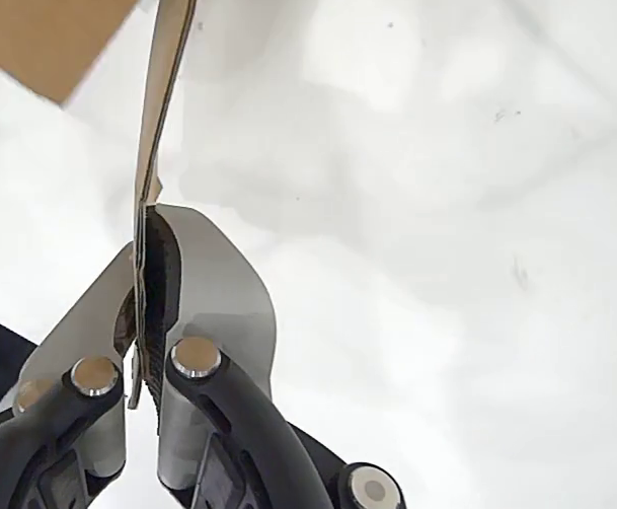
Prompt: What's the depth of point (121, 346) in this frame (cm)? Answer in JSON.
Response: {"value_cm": 9.5}

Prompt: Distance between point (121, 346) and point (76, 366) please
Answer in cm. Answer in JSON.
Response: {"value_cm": 1.5}

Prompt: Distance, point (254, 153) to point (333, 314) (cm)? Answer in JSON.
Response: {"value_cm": 8.3}

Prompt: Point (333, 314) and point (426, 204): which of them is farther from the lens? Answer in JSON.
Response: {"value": "point (333, 314)"}

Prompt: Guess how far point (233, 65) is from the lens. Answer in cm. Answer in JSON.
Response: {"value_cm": 15.0}

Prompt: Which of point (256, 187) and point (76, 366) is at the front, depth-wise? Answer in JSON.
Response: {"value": "point (76, 366)"}

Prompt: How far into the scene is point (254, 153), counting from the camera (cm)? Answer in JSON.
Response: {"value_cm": 17.0}

